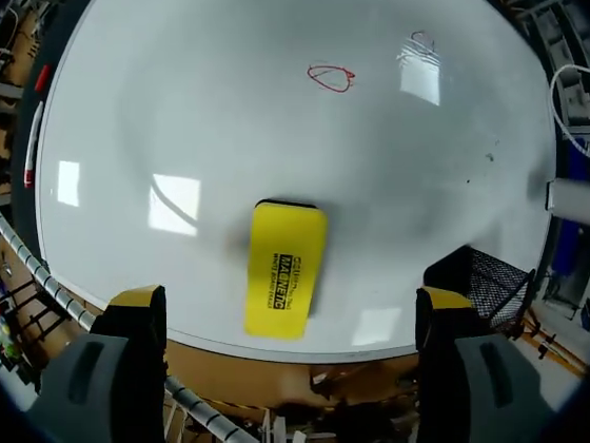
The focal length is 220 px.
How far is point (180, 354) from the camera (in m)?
0.181
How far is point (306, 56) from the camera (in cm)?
15.7
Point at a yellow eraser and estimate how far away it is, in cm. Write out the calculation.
Location: (287, 231)
Opposite edges: (247, 266), (316, 274)
Size in the image = sqrt((316 - 247)^2 + (274 - 266)^2) = 69 px
Actual size ≈ 4.9 cm
Distance from the camera = focal length * actual size / size in the image = 220 * 4.9 / 69 = 15.6 cm
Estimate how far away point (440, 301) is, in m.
0.071
